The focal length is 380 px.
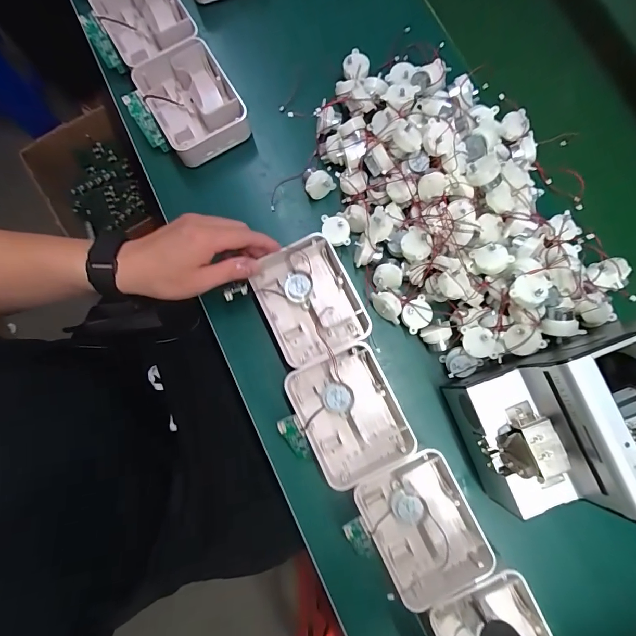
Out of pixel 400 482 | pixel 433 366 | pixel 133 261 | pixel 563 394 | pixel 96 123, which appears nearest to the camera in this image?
pixel 563 394

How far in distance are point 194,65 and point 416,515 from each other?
1.893 ft

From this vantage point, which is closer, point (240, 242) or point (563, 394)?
point (563, 394)

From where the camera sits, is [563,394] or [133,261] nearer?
[563,394]

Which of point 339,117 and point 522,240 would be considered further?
point 339,117

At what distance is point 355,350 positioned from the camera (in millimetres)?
404

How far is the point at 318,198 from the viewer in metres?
0.466

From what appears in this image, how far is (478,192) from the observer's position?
42.3 centimetres

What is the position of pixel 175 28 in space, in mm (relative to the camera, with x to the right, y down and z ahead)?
(-176, -357, 472)

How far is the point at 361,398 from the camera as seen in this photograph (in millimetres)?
431

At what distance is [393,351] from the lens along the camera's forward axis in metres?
0.447

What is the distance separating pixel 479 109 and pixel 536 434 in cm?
34.6

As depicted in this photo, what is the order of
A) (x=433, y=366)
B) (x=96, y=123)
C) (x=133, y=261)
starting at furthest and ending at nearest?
(x=96, y=123) > (x=433, y=366) > (x=133, y=261)

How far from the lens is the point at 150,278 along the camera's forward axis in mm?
357

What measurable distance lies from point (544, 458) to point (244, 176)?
443 mm

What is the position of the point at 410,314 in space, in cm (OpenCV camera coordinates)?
(10.1, -0.4, 42.0)

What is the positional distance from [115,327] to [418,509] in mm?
354

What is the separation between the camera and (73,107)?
125.1 cm

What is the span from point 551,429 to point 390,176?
29.8 centimetres

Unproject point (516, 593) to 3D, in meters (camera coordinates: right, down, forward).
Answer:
(0.200, 0.277, 0.385)

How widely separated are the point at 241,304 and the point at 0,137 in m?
1.279

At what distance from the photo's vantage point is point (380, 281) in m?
0.431

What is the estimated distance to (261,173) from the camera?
1.576 feet
